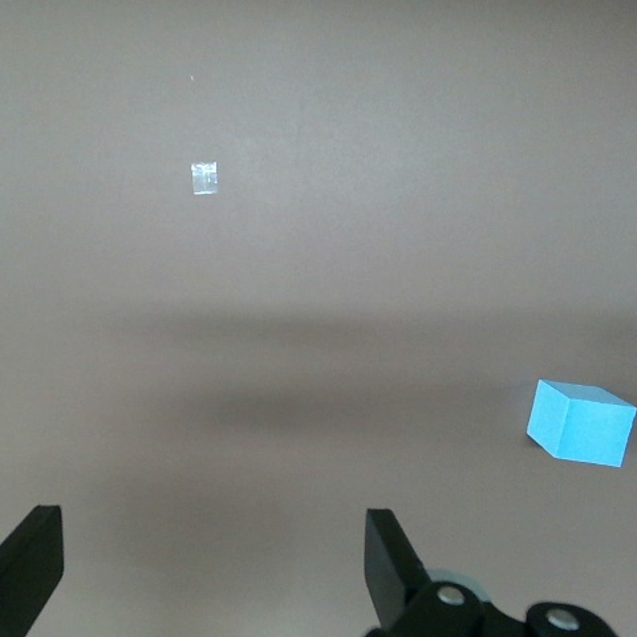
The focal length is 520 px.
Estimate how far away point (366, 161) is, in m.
0.489
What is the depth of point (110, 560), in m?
0.615
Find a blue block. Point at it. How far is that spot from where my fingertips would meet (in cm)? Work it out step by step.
Where the fingertips would meet: pixel (216, 518), depth ~ 16.4 cm
Blue block: pixel (581, 424), depth ~ 47.4 cm
Ahead = object depth - fingertip depth = 47.4 - 16.4 = 31.0 cm
Right of the fingertips ~ 32.1 cm
Down from the fingertips ~ 3.1 cm
Straight-line distance = sqrt(ahead**2 + right**2 + down**2) = sqrt(31.0**2 + 32.1**2 + 3.1**2) = 44.7 cm
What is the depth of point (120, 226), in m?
0.521
